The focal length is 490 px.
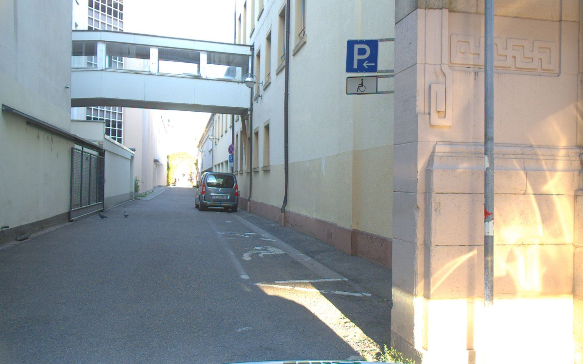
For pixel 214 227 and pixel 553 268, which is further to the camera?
pixel 214 227

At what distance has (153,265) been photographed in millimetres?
7213

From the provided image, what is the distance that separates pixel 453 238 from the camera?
336 centimetres

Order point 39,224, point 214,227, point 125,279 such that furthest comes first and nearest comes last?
point 214,227 → point 39,224 → point 125,279

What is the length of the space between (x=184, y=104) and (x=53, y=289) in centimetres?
1660

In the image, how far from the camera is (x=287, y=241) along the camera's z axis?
11003mm

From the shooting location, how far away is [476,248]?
3428mm

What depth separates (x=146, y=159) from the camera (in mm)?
41474

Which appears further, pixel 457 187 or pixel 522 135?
pixel 522 135

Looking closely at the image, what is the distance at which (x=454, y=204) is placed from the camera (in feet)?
11.0

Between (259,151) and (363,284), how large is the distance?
14137 mm

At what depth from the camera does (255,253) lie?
8910mm

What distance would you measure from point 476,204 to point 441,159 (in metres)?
0.39

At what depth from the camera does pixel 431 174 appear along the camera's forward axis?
3461 mm

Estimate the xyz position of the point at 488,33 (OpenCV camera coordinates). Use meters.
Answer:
(1.39, -1.01, 3.56)

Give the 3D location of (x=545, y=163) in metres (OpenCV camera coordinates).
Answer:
(1.81, -0.11, 3.57)

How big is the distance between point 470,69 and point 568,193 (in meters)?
1.14

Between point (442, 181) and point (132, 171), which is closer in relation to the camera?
point (442, 181)

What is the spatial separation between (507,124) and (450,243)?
0.96 metres

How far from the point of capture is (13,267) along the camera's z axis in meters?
6.84

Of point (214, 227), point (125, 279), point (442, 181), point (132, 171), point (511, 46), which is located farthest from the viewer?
point (132, 171)

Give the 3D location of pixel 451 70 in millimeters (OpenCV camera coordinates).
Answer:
(1098, -736, 3474)

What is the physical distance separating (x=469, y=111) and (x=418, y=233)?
0.91 m
